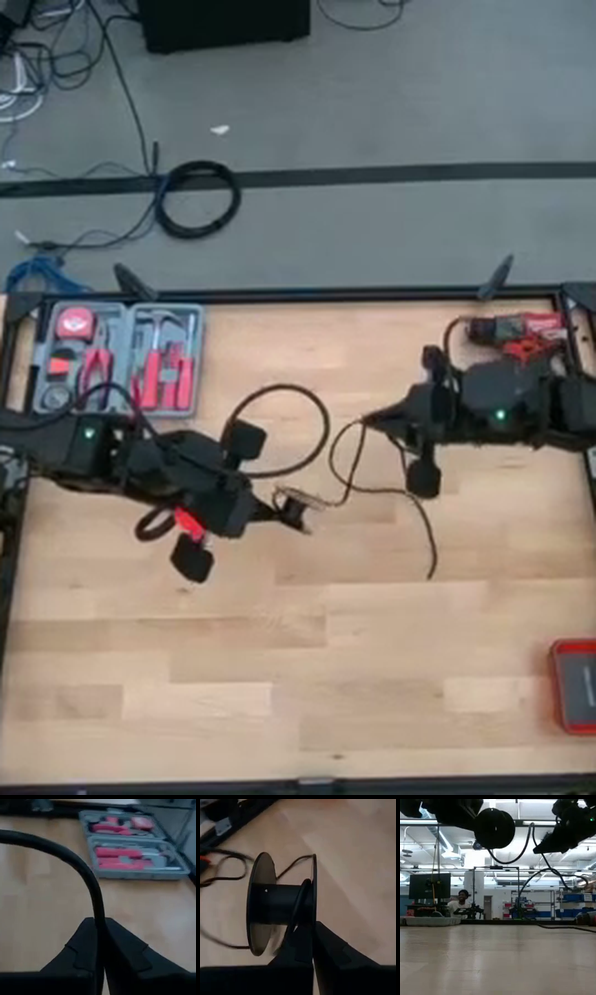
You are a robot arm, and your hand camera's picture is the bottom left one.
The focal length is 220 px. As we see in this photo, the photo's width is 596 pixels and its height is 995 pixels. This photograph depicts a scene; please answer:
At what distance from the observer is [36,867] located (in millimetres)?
418

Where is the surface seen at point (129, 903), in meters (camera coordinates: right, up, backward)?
(0.055, -0.011, -0.400)

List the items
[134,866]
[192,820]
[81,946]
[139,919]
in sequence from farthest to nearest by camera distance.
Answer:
[192,820] → [134,866] → [139,919] → [81,946]

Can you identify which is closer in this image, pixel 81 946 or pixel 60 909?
pixel 81 946

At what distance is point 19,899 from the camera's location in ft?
1.163

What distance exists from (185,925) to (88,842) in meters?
0.251

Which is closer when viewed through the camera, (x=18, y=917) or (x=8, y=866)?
(x=18, y=917)

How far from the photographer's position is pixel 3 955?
283 millimetres

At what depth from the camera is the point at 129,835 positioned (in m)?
0.534

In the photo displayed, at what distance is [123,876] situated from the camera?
17.07 inches

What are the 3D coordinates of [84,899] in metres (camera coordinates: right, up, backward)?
(-0.024, -0.003, -0.385)

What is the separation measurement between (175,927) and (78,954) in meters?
0.343

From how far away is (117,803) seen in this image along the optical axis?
675 millimetres

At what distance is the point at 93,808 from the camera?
62.5cm

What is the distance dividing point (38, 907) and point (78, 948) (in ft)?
0.960

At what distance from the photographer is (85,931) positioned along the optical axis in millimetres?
87

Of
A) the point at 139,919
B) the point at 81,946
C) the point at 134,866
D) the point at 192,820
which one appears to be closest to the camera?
the point at 81,946

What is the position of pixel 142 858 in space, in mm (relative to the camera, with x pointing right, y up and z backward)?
(95, 85, -481)

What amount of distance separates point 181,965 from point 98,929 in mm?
282

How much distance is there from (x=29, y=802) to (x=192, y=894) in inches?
17.31

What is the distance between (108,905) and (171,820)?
8.376 feet

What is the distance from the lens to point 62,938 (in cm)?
32.2

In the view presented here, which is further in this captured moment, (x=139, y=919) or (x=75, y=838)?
(x=75, y=838)
